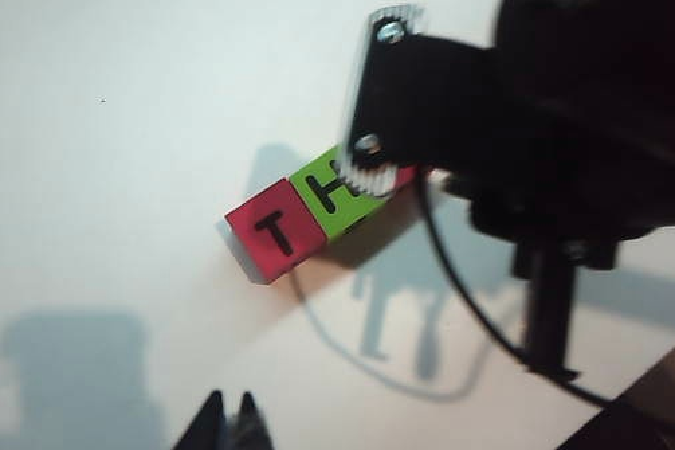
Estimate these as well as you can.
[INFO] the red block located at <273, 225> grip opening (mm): 49
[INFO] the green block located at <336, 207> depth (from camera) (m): 0.411
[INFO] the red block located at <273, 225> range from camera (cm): 40.9
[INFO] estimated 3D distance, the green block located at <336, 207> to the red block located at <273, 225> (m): 0.044
